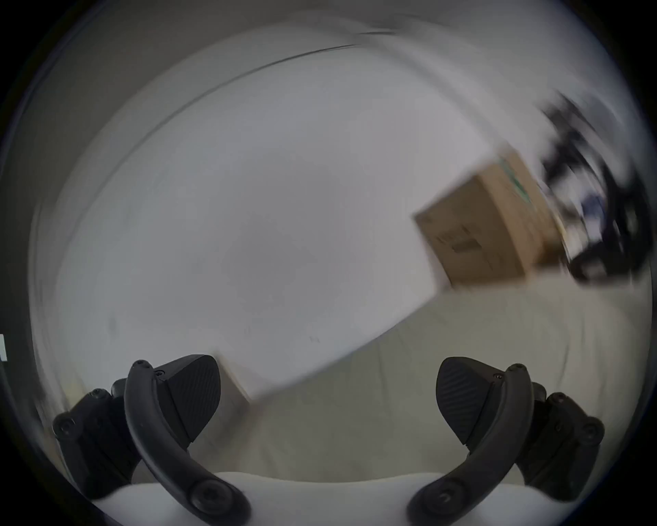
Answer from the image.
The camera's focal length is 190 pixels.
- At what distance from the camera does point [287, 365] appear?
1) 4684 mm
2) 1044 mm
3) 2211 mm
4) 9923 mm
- 2) 1044 mm
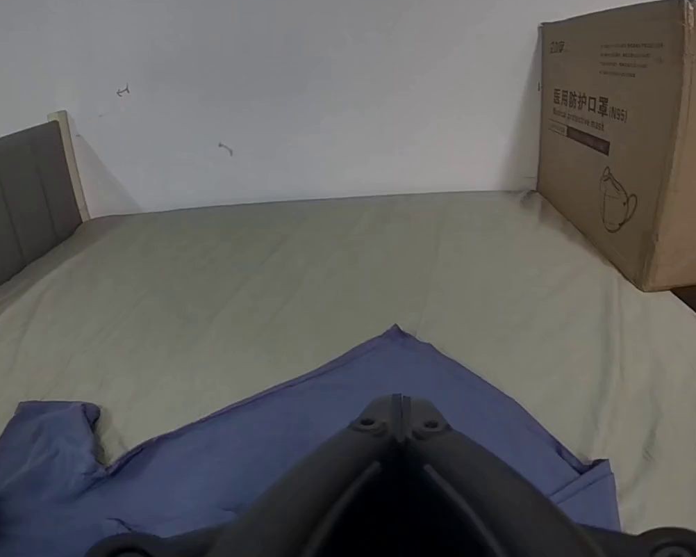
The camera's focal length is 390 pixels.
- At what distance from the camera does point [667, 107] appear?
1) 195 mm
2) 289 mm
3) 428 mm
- 3) 428 mm
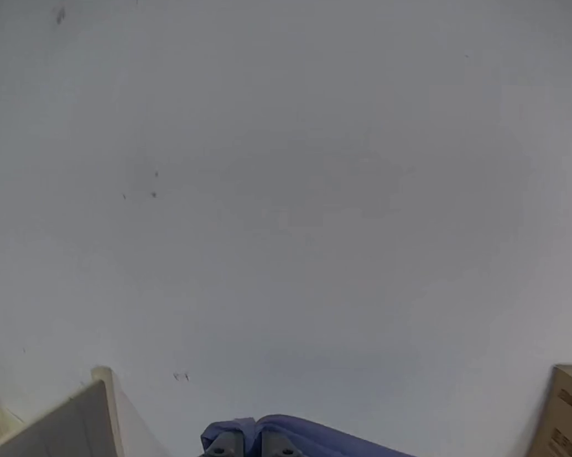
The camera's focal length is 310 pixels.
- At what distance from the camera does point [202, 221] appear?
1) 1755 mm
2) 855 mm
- 2) 855 mm
